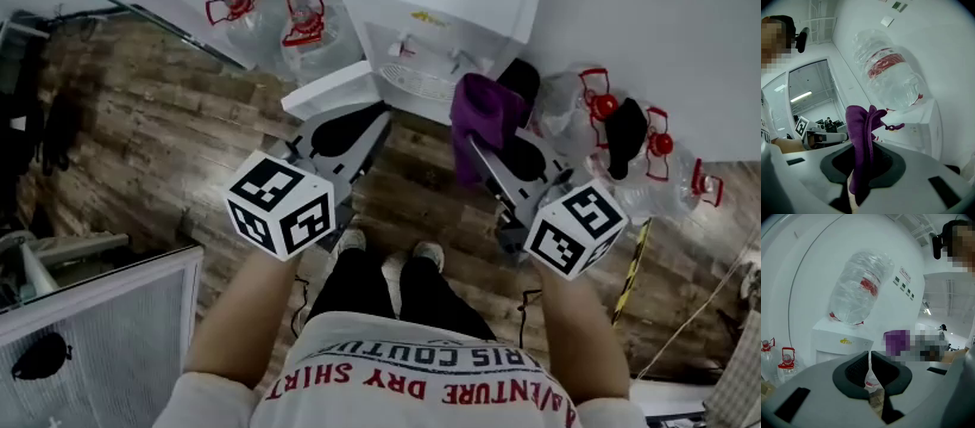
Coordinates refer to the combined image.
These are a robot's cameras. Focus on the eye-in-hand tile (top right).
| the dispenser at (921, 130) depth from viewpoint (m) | 0.150 |
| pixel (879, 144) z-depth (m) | 0.087 |
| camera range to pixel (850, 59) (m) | 0.782 |
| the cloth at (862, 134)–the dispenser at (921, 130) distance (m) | 0.183 |
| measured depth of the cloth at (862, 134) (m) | 0.090 |
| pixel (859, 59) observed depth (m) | 0.298 |
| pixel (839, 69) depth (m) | 0.994 |
